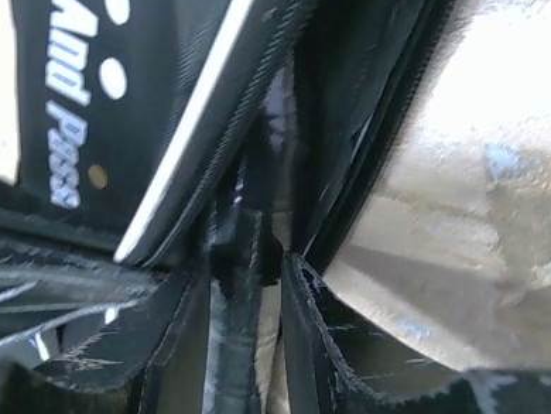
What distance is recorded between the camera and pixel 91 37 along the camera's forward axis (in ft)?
0.548

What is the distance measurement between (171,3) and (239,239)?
64mm

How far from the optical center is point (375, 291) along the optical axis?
0.155m

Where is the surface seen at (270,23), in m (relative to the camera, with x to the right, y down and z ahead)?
(-0.001, -0.034, 0.103)

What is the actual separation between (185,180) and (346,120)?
1.70 inches

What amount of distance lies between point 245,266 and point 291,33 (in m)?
0.060

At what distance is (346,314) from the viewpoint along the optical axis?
0.099m

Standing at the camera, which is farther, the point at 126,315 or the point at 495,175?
the point at 495,175

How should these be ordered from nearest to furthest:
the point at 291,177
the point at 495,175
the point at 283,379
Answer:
the point at 495,175 < the point at 291,177 < the point at 283,379

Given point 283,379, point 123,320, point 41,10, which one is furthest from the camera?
point 283,379

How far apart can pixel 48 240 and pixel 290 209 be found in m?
0.064

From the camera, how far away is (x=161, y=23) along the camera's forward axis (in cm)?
14.7

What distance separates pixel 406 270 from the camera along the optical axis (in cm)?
14.6

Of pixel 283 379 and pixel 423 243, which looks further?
pixel 283 379

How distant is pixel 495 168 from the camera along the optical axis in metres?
0.120

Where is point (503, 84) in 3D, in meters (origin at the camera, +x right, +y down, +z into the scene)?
(0.046, -0.025, 0.113)

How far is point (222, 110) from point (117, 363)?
54 mm

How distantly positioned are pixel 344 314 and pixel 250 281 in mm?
47

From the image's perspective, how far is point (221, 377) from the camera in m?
0.158

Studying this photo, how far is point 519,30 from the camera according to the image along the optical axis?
10.7 cm

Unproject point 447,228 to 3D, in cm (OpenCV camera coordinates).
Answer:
(4.0, 0.5, 13.3)

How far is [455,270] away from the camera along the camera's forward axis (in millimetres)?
136

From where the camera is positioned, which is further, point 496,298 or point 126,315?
point 496,298
